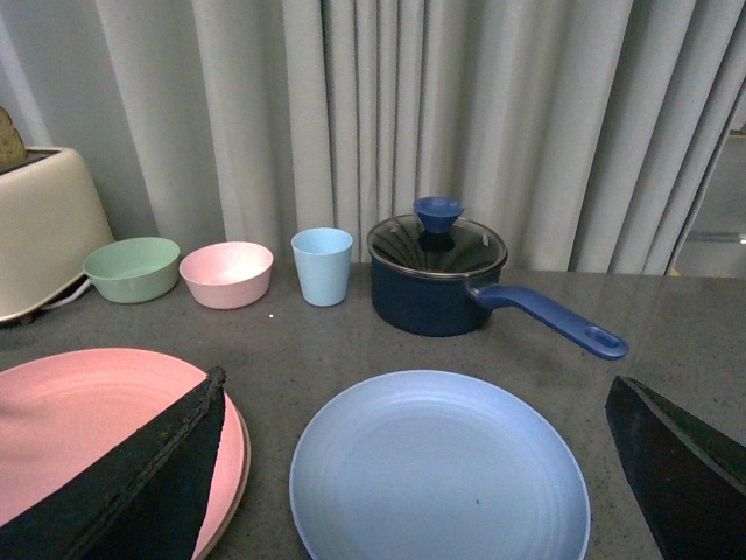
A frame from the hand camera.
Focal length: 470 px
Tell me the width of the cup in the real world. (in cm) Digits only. 6.7
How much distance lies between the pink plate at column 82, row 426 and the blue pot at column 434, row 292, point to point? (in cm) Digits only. 36.3
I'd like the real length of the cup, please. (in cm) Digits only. 10.9
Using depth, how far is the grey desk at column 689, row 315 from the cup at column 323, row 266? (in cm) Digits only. 48.2
